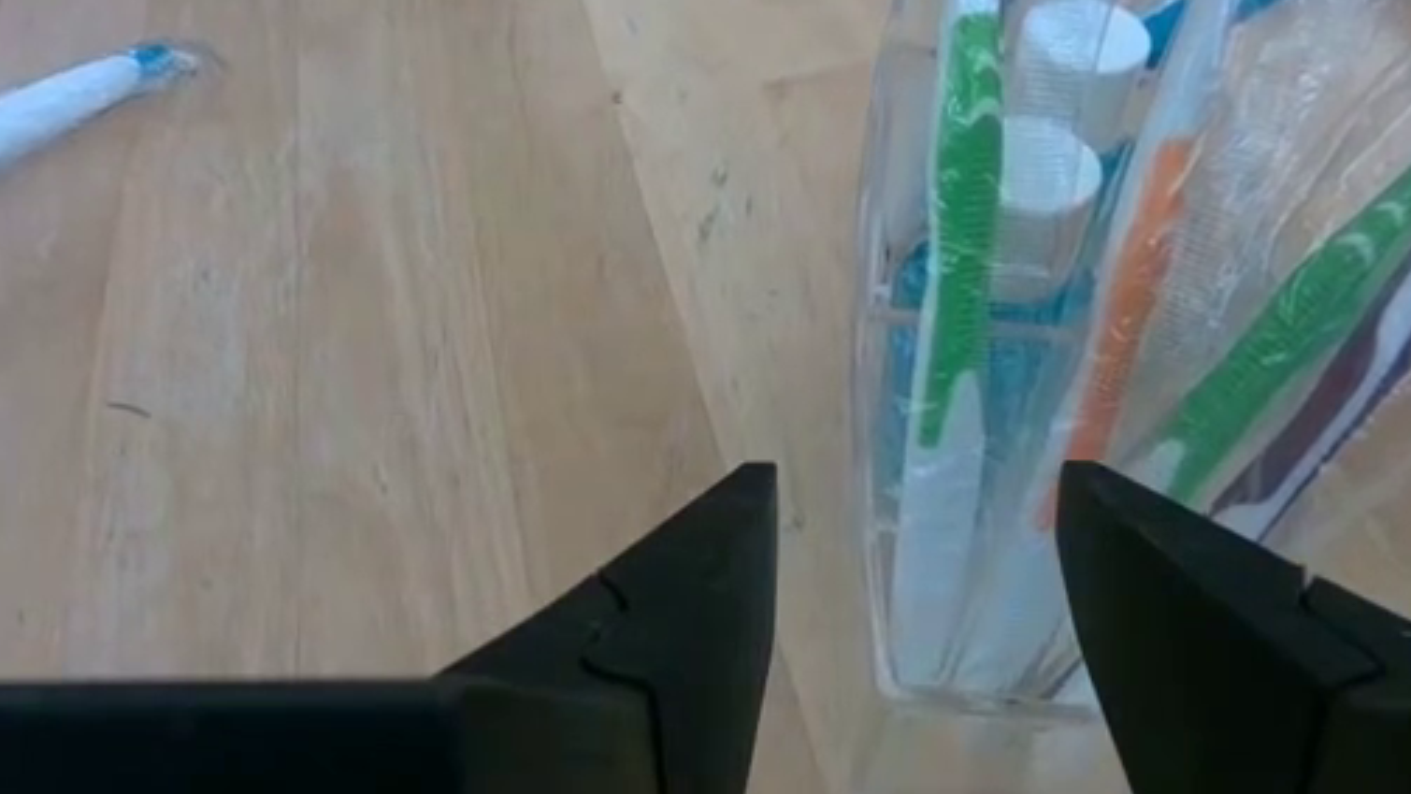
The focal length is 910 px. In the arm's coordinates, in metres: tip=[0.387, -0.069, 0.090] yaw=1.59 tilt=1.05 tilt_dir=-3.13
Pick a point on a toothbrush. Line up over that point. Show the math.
Toothbrush: at (49, 108)
Spot straight below the gripper: (878, 728)
Gap right in the image ≈ -0.240 m
Gap up in the image ≈ 0.167 m
Image right, in the arm's axes = (cos(yaw), sin(yaw)) = (cos(1.59), sin(1.59)) = (-0.019, 1.000)
Image up, in the arm's axes = (-sin(yaw), cos(yaw)) = (-1.000, -0.019)
Move = gap right × image right + gap up × image up = -0.240 × (-0.019, 1.000) + 0.167 × (-1.000, -0.019) = (-0.162, -0.243) m
New position = tip + move = (0.387, -0.069) + (-0.162, -0.243) = (0.225, -0.312) m
Length of the move = √((-0.162)² + (-0.243)²) = 0.292 m
Lined up before the move (within 0.02 m)? 0.292 ≥ 0.02, so no
